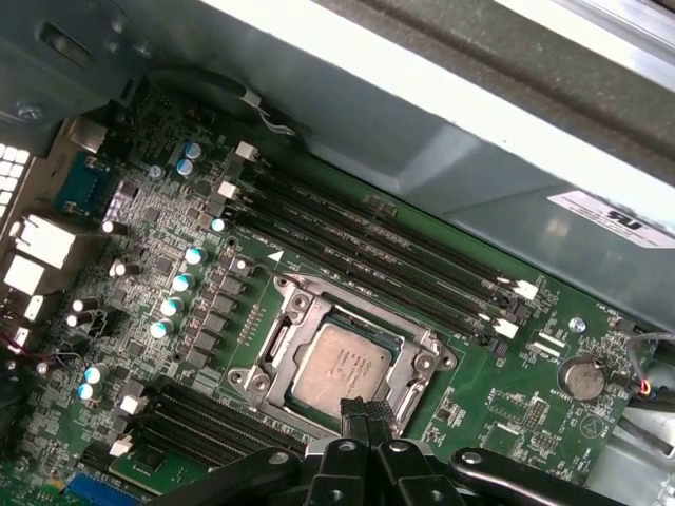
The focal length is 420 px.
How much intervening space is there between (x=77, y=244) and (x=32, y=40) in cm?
9.4

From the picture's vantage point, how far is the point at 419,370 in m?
0.209

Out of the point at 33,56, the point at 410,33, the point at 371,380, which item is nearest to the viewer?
the point at 410,33

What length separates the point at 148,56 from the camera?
0.523ft

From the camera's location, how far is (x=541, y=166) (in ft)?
0.208

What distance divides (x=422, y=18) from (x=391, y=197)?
151 millimetres

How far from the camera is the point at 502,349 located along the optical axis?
0.644 feet

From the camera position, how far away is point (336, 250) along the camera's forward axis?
0.692 ft

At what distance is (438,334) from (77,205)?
0.635ft

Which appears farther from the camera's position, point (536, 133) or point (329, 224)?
point (329, 224)

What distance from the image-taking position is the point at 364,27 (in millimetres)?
62

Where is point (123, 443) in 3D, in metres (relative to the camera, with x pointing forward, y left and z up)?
(0.197, 0.102, -0.088)

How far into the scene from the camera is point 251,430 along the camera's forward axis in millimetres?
214

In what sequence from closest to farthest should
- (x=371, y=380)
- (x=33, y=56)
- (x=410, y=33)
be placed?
(x=410, y=33)
(x=33, y=56)
(x=371, y=380)

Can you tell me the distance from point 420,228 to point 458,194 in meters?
0.060

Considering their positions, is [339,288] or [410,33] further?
[339,288]

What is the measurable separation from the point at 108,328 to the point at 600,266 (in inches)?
8.86

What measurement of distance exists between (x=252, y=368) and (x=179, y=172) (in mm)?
104

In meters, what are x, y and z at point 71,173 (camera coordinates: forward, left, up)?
(0.199, 0.128, 0.041)

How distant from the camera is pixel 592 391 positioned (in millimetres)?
210

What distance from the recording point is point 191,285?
0.210 m

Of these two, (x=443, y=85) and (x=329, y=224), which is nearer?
(x=443, y=85)

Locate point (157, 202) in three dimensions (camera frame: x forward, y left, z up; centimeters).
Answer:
(21.2, 9.2, 2.8)
